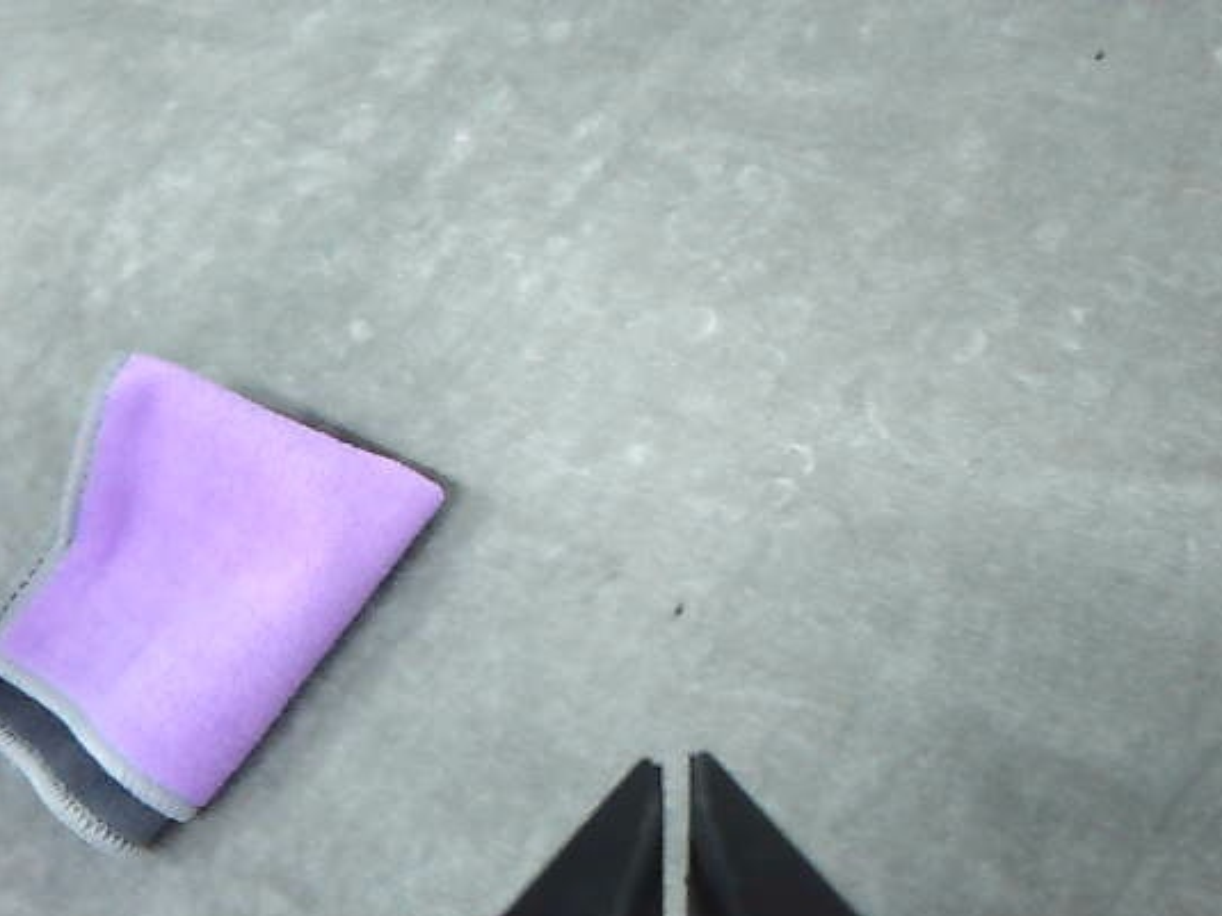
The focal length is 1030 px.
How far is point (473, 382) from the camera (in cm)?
34.8
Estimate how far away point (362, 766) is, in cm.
29.0
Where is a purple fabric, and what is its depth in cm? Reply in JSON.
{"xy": [234, 535], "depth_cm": 30.9}
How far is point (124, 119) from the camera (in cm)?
48.2
